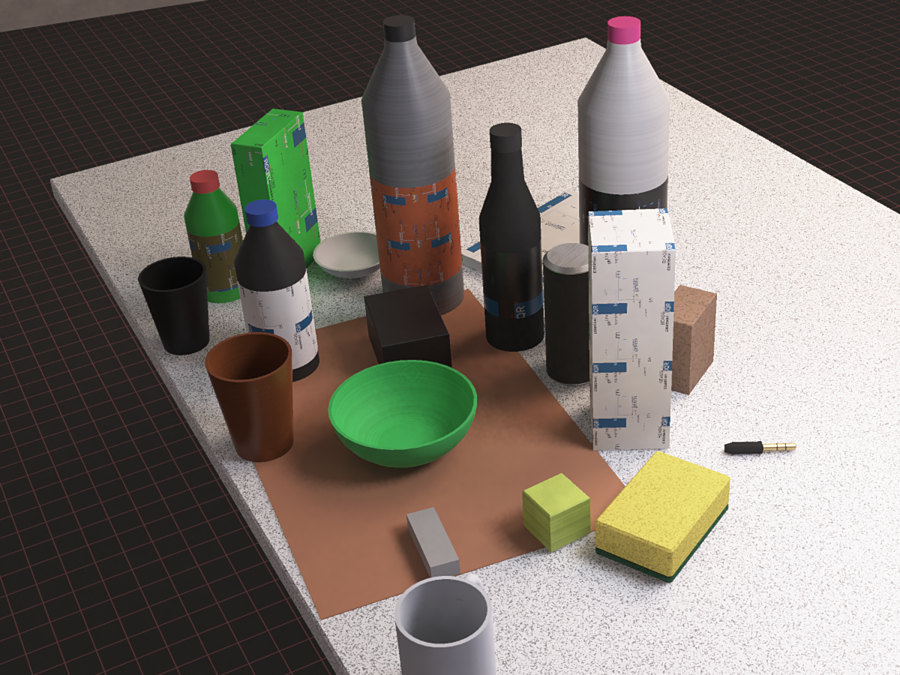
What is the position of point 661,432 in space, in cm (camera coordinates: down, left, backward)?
(8.5, -18.9, -119.0)

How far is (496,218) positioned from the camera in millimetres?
1268

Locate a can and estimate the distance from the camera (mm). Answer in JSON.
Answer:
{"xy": [567, 313], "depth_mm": 1240}

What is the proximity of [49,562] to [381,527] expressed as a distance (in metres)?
1.164

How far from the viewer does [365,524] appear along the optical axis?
1143mm

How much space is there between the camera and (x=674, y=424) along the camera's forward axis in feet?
4.039

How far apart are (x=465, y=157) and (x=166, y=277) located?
488mm

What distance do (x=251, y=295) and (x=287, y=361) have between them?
0.121 meters

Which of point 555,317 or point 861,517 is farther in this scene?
point 555,317

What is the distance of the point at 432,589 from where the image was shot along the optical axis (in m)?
0.927

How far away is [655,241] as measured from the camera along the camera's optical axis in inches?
43.23

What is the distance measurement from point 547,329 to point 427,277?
170 mm

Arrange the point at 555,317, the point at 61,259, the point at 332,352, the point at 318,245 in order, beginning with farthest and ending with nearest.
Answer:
the point at 61,259, the point at 318,245, the point at 332,352, the point at 555,317

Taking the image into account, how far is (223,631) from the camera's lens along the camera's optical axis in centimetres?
197.6

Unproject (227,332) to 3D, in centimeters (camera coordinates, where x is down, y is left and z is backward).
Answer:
(-0.5, 23.6, -141.2)

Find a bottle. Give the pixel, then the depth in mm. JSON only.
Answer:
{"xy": [412, 170], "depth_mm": 1310}

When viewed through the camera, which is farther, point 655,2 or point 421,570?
point 655,2

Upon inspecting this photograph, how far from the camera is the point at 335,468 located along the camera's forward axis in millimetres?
1209

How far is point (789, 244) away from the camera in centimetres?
148.6
